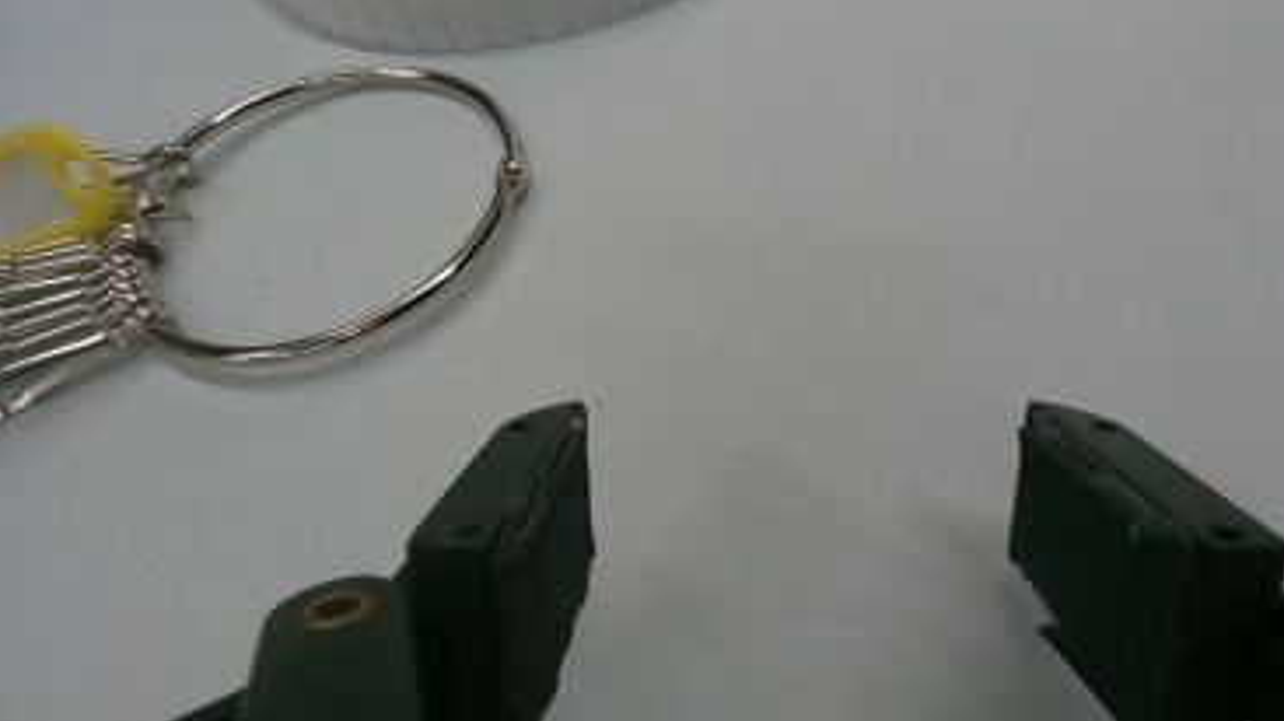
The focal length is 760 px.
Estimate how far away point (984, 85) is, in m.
0.171
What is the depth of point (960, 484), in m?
0.123
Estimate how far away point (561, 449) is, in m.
0.087
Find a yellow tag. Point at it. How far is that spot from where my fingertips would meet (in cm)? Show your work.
Where the fingertips would meet: at (797, 456), depth ≈ 11.2 cm
Yellow tag: at (61, 162), depth ≈ 15.3 cm
Ahead = object depth - fingertip depth = 15.3 - 11.2 = 4.1 cm
Right of the fingertips ≈ -14.5 cm
Down from the fingertips ≈ -5.7 cm
Straight-line distance = √(ahead² + right² + down²) = √(4.1² + (-14.5)² + (-5.7)²) = 16.1 cm
